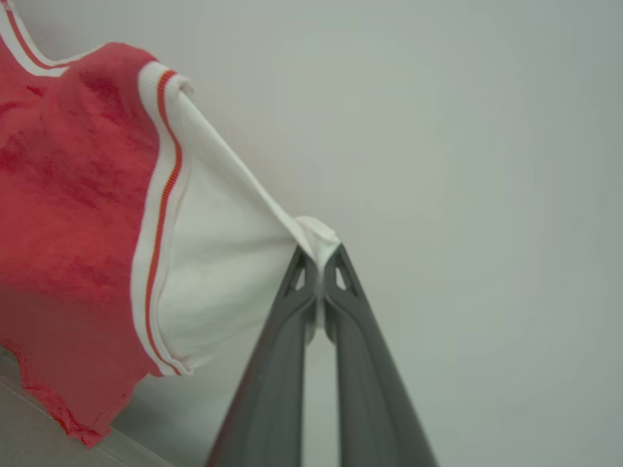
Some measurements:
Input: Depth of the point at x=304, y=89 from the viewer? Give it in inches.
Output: 8.1 inches.
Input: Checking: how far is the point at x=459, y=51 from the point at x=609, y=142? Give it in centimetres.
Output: 10.7 centimetres.
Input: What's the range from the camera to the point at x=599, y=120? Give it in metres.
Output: 0.179 metres.
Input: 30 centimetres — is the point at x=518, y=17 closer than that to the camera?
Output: Yes.
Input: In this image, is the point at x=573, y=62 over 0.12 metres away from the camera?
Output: Yes.
